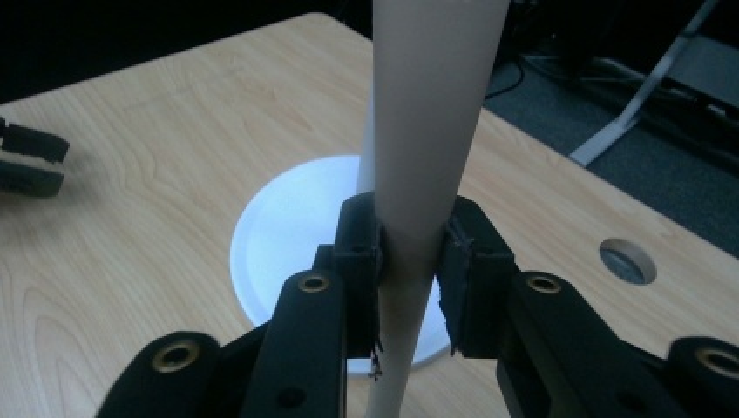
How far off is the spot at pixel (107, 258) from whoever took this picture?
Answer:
12.0 in
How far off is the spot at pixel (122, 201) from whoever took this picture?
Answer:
13.5 in
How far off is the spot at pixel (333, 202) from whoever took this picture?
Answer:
13.6 in
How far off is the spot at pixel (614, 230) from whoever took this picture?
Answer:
14.3 in
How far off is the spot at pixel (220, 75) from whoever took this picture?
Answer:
18.8 in
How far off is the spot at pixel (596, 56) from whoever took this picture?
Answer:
70.9 in
